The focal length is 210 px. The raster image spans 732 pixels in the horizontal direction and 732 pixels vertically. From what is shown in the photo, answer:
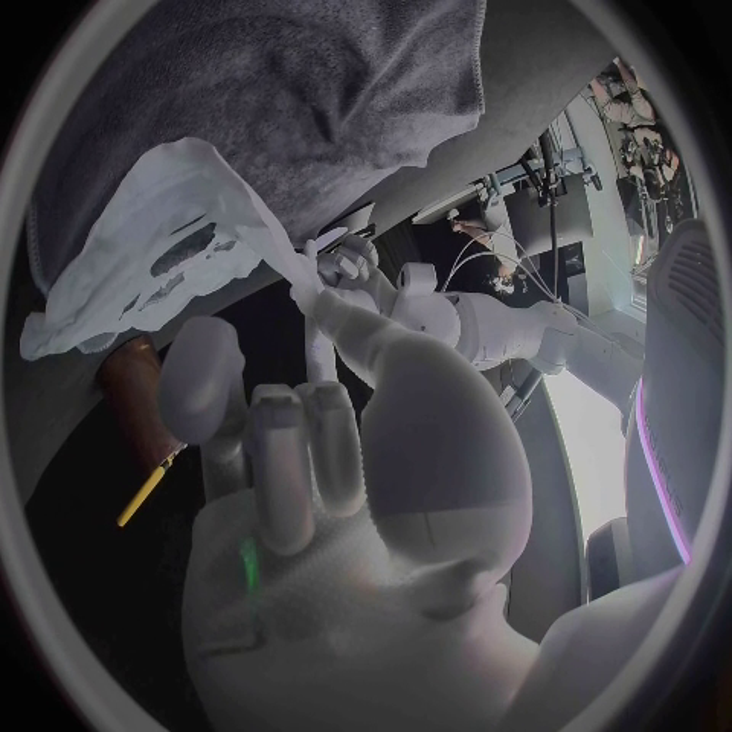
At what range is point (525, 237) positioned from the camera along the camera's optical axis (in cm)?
84.7

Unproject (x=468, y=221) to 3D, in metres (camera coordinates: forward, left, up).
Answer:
(1.400, -0.894, 0.943)

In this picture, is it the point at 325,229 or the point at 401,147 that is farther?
the point at 325,229

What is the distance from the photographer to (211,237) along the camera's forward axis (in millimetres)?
128

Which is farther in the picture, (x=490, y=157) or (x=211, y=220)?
(x=490, y=157)

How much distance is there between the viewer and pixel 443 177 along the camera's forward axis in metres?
0.327

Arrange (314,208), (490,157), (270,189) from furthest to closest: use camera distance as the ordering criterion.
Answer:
1. (490,157)
2. (314,208)
3. (270,189)

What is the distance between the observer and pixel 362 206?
30.2cm

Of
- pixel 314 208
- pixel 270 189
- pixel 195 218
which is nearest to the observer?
pixel 195 218

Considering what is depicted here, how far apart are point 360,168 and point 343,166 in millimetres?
19

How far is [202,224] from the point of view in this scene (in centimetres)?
10.9

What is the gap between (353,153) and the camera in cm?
13.8

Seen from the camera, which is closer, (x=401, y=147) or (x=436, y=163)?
(x=401, y=147)

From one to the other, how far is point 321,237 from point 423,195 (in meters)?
0.272

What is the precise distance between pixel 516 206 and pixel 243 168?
1.350m

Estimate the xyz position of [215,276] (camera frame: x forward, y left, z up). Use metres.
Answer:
(0.197, 0.169, 0.083)

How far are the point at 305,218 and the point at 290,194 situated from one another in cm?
7.5

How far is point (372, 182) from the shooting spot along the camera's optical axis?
223mm

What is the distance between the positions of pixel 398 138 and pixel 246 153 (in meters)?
0.138

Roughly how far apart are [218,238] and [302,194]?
3.33 inches

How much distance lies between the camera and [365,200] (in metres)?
0.286

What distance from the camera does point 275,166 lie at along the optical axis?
11.0cm

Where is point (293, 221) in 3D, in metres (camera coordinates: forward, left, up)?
(0.213, 0.079, 0.136)
